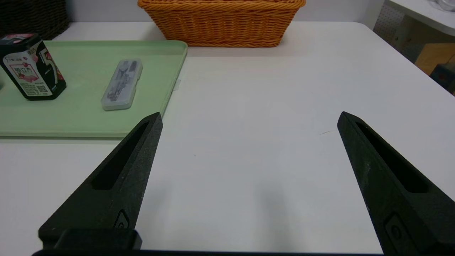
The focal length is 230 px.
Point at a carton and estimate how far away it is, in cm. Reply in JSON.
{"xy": [32, 67], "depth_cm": 28.6}
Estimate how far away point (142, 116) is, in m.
0.290
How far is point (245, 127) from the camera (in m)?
0.277
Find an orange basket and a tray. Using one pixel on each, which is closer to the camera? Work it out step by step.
Orange basket: at (220, 23), depth ≈ 41.1 cm
Tray: at (89, 117), depth ≈ 29.2 cm
Comparison: 29.2 < 41.1
Closer to the camera: tray
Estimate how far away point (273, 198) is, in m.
0.206
